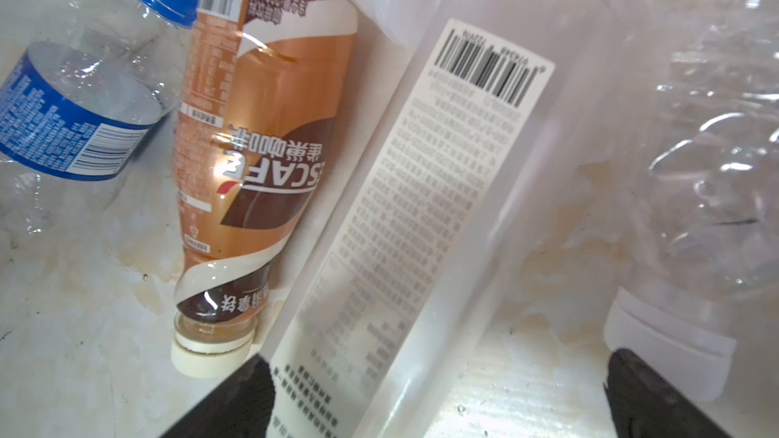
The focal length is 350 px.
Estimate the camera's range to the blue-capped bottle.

roughly 16.8 centimetres

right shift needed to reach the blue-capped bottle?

no

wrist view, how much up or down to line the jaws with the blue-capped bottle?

up: 4.5 centimetres

